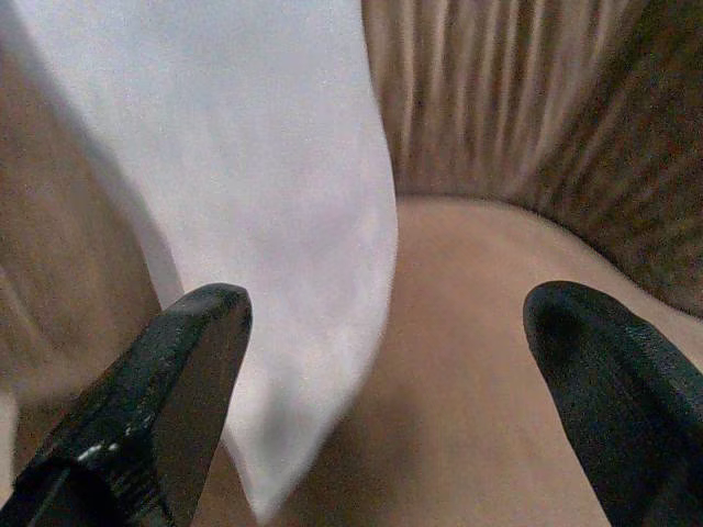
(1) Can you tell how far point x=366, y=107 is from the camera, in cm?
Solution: approximately 27.0 centimeters
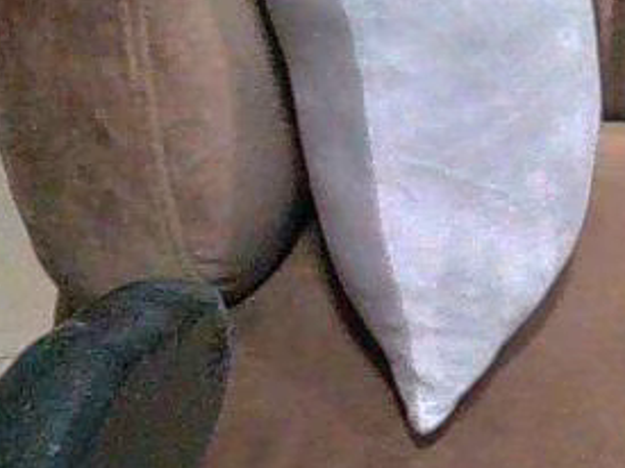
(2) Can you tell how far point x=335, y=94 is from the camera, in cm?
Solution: approximately 45.1 centimeters
